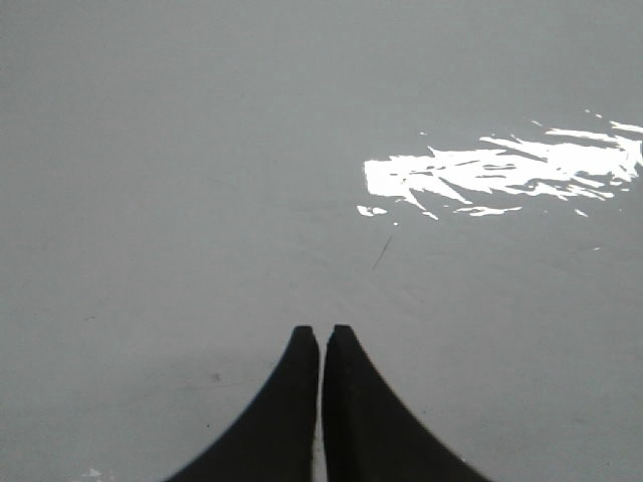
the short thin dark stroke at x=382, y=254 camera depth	216 mm
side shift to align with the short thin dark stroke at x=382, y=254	right by 28 mm
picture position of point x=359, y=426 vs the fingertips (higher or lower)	lower
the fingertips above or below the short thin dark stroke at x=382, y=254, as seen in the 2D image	below
